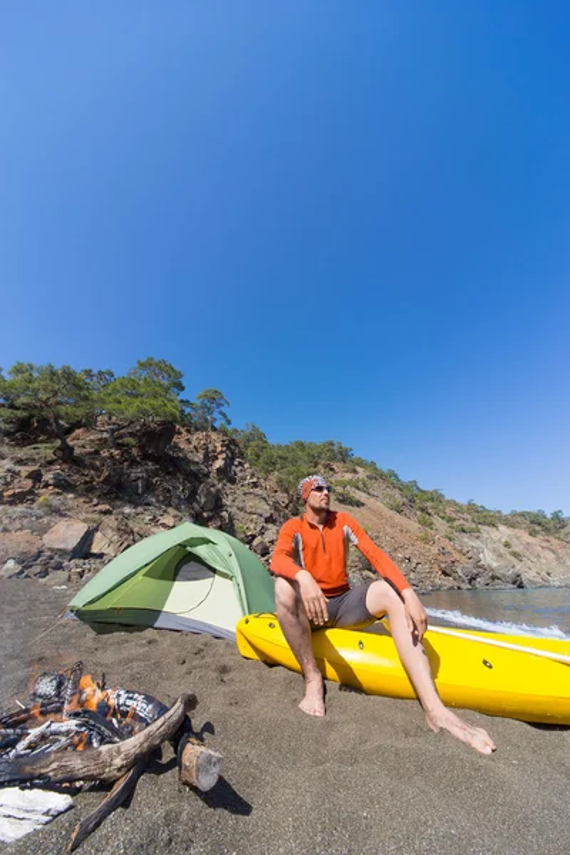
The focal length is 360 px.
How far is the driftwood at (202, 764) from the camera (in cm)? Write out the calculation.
Endpoints: (199, 740), (199, 791)
Physical size ≈ 22.8 cm
Size in the image = 791 - 740 = 51 px
Depth = focal length × physical size / size in the image = 360 × 22.8 / 51 = 160.9 cm
